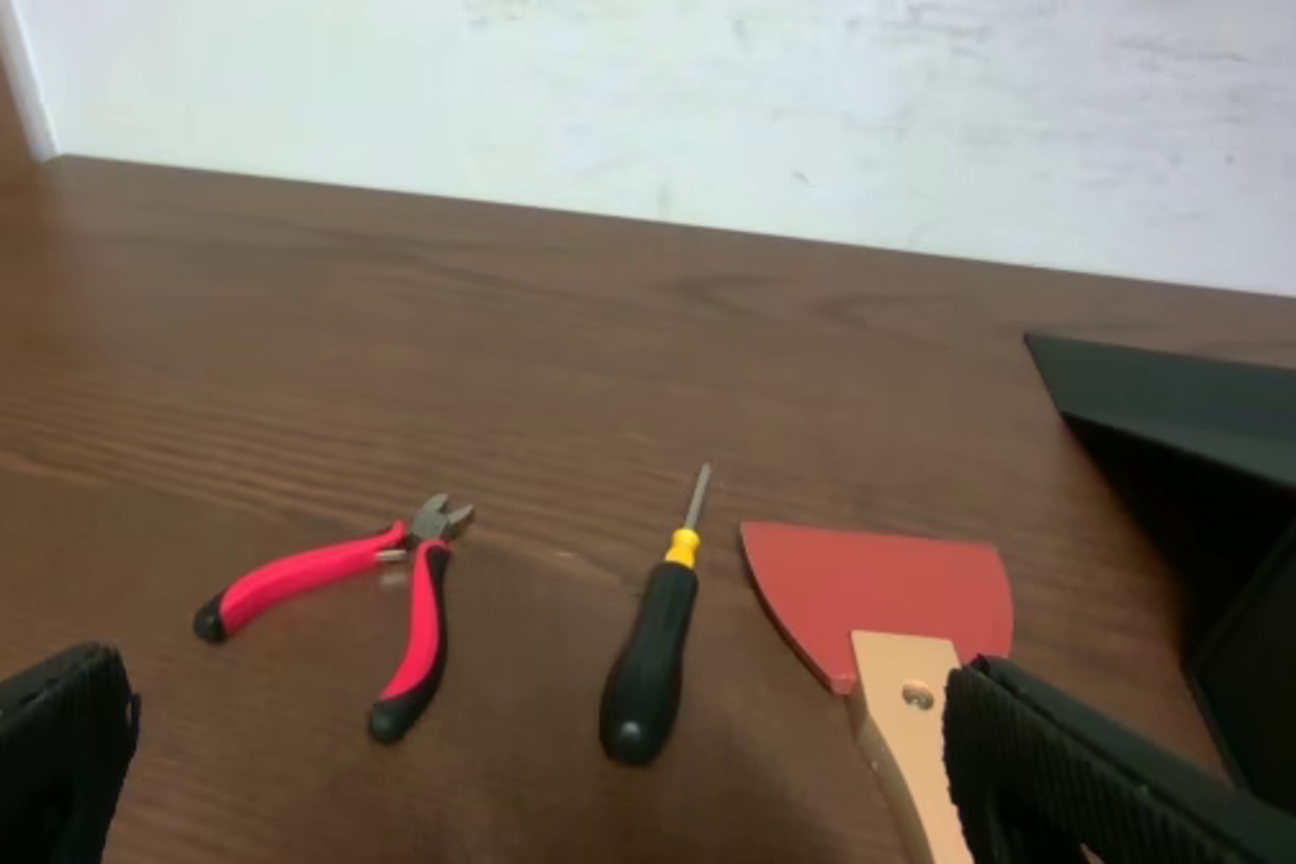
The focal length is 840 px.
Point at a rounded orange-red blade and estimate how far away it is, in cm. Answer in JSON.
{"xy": [842, 582], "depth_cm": 30.5}
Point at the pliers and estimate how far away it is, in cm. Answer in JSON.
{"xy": [317, 567], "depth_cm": 30.9}
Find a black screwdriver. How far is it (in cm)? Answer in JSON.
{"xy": [644, 685], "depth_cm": 26.3}
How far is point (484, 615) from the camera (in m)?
0.303
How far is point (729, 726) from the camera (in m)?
0.268
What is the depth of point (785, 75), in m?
0.524
